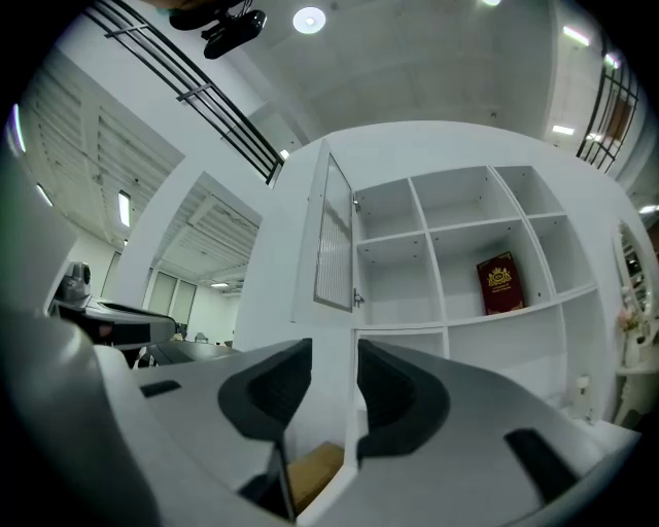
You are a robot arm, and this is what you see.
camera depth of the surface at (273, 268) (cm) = 121.7
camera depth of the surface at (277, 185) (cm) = 187.9
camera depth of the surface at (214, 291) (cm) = 580.3
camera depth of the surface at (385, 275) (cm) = 76.1
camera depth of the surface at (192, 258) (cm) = 320.3
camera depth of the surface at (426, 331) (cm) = 39.6
